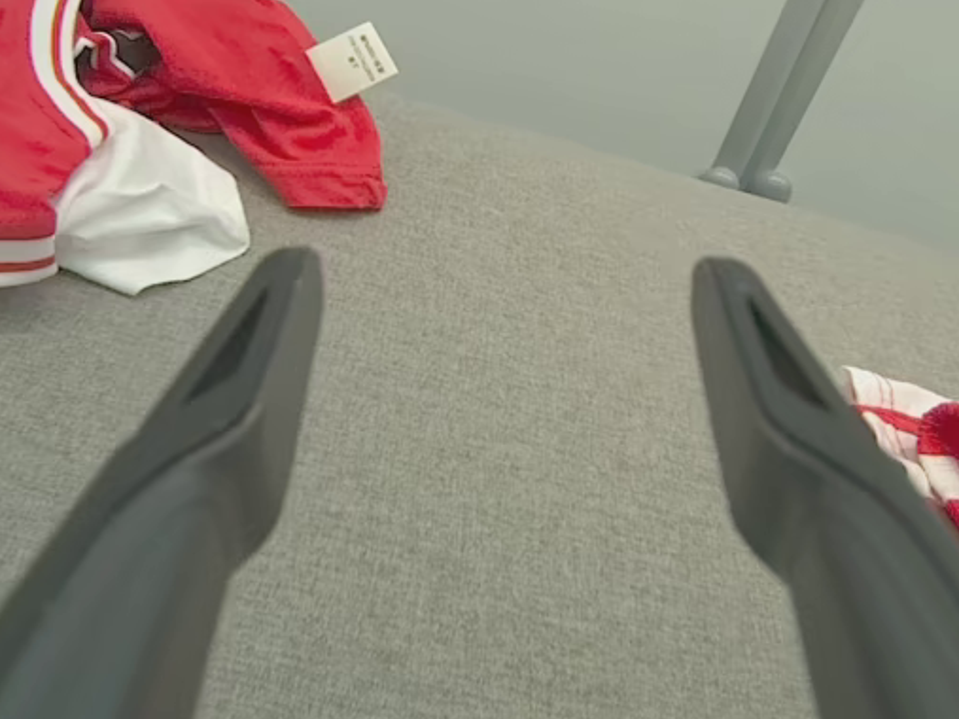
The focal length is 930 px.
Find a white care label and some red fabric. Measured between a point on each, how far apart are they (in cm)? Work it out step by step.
White care label: at (348, 59), depth: about 38.2 cm
Red fabric: at (229, 82), depth: about 36.1 cm
Difference in the image plane: about 4.6 cm
Depth difference = 38.2 - 36.1 = 2.1 cm
Distance = sqrt(difference in the image plane^2 + depth difference^2) = sqrt(4.6^2 + 2.1^2) = 5.1 cm
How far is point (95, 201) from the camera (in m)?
0.288
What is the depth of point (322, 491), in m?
0.258
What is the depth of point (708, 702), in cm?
23.7
